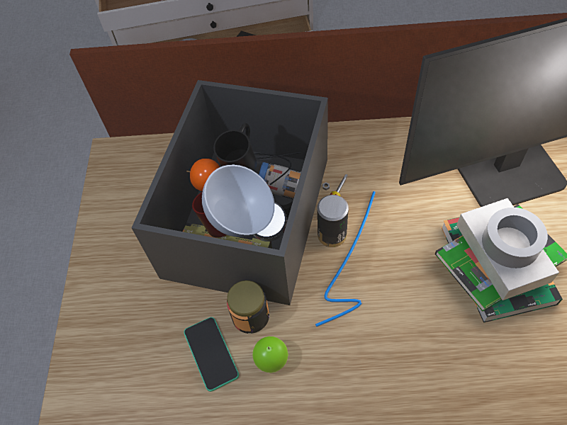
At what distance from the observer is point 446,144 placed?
1.17 meters

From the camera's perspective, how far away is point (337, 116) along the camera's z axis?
5.352 ft

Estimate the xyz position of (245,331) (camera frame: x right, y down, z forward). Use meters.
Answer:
(-0.078, 0.247, 1.166)

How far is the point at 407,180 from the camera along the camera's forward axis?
123.5cm

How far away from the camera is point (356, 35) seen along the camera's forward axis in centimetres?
138.7

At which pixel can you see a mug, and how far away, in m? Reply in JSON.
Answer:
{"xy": [235, 148], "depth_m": 1.237}

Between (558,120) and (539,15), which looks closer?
(558,120)

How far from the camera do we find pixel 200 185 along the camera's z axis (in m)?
1.17

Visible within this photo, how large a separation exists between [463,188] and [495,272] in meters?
0.28

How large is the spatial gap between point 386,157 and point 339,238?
28.6 centimetres

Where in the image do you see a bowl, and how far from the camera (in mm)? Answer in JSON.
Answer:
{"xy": [237, 201], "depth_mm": 1172}

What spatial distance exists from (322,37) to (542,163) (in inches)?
24.18

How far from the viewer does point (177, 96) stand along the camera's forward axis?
5.055 ft

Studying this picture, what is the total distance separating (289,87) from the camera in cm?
152.7

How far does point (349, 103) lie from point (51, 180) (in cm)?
131.3

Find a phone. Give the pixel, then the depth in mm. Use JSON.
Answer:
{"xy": [211, 354], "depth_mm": 1150}

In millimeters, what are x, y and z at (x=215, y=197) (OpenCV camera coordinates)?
(-138, -31, 1150)

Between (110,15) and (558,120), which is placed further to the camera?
(110,15)

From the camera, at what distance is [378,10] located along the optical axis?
2.70m

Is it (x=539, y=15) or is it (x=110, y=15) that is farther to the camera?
(x=110, y=15)
